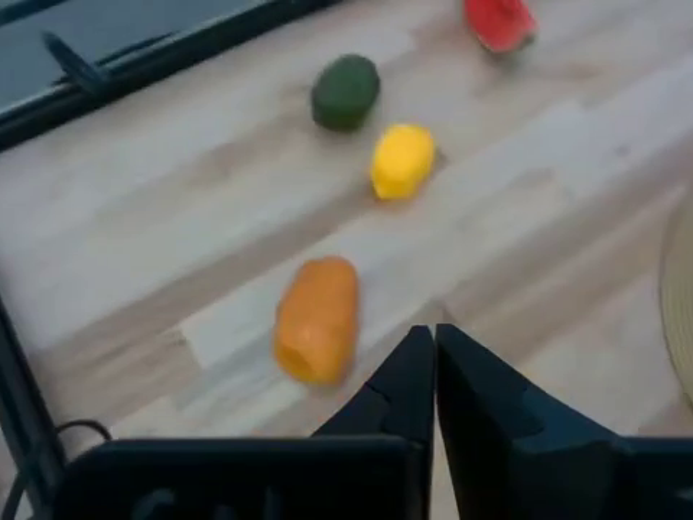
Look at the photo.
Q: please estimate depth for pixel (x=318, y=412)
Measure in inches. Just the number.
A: 13.8
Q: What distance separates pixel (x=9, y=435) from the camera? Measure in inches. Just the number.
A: 13.5
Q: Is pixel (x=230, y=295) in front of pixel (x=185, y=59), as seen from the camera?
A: yes
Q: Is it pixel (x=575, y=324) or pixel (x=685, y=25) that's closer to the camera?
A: pixel (x=575, y=324)
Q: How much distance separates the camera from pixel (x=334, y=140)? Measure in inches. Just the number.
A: 17.2
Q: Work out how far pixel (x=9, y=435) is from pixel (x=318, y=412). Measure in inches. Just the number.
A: 8.4
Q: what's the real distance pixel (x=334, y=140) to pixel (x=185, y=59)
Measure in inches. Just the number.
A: 6.7
